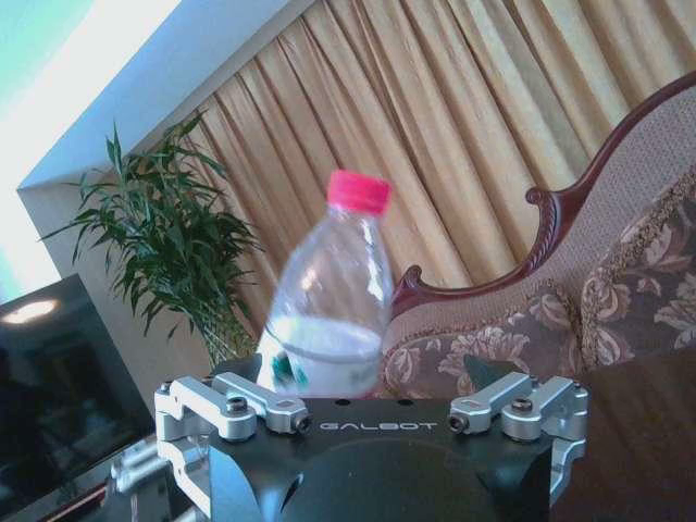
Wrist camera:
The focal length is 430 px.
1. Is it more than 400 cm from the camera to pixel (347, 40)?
No
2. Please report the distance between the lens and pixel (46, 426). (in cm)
203.2 cm
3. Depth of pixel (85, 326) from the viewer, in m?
2.230 m
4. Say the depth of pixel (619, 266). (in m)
1.247 m
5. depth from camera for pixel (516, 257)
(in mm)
2116 mm
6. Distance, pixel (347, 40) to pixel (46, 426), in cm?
245.8 cm
